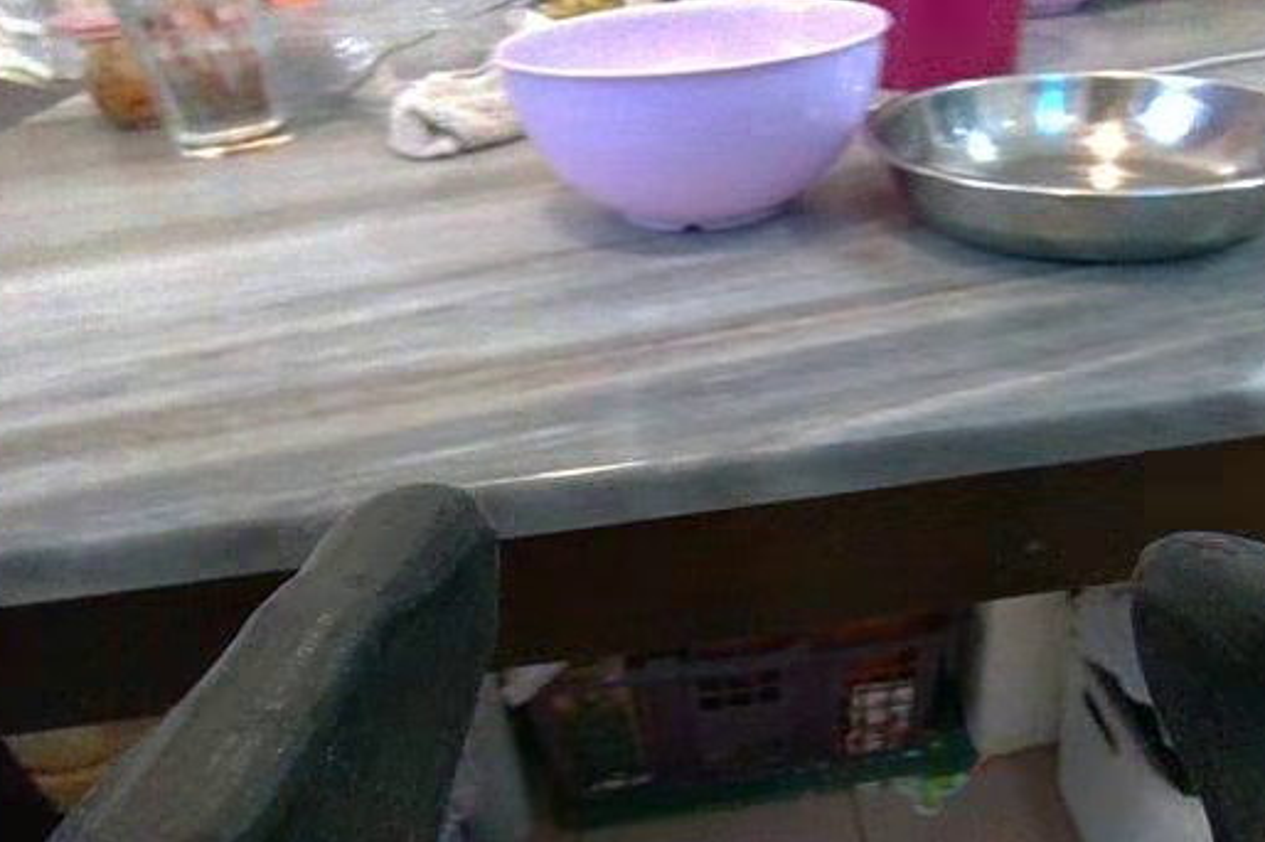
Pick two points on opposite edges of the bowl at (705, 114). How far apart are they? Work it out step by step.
Real size ≈ 11.9 cm
Edges: (520, 123), (869, 107)
Size in pixels = √((869 − 520)² + (123 − 107)²) = 349 px
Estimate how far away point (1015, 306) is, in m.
0.30
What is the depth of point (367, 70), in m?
0.55
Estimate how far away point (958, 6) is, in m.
0.50
